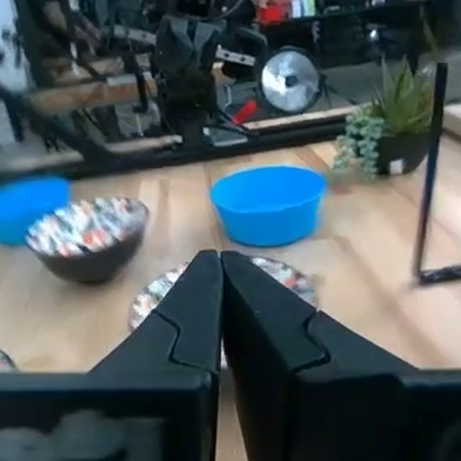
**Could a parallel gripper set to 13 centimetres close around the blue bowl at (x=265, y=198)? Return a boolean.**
True

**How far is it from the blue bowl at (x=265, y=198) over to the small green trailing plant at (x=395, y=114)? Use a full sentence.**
From the blue bowl at (x=265, y=198) to the small green trailing plant at (x=395, y=114) it is 18.0 centimetres.

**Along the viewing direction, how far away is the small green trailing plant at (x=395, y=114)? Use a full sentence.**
In camera coordinates, the small green trailing plant at (x=395, y=114) has a depth of 54.4 centimetres.

